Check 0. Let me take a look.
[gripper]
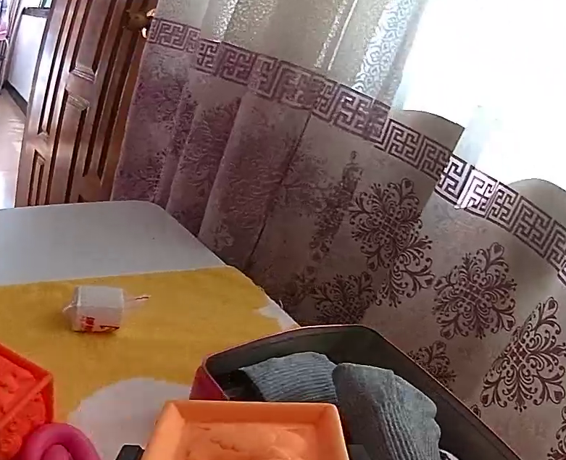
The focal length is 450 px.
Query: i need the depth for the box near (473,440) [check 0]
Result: 29.7 centimetres
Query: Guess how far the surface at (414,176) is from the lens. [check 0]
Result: 62.5 centimetres
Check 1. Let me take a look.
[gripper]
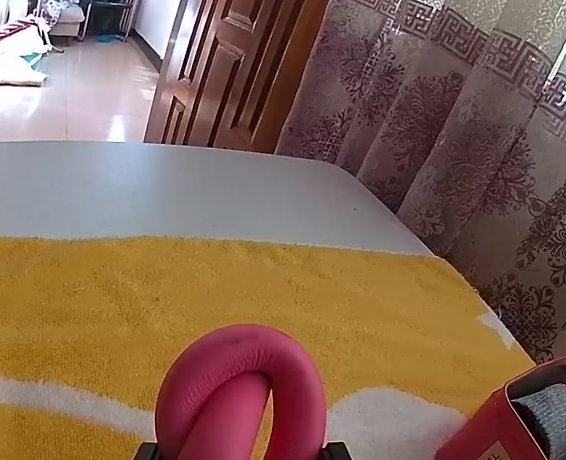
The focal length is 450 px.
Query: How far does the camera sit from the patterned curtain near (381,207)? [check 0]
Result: 65.9 centimetres
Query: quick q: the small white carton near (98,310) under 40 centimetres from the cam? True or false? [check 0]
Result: true
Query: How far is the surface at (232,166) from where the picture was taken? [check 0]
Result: 52.7 centimetres
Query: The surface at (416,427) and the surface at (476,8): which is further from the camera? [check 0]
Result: the surface at (476,8)
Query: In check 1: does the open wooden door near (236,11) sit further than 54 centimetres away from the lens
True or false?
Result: true
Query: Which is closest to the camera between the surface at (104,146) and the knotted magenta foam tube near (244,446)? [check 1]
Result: the knotted magenta foam tube near (244,446)
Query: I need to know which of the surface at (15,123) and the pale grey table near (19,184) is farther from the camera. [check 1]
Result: the surface at (15,123)
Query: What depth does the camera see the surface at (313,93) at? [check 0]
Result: 50.1 centimetres
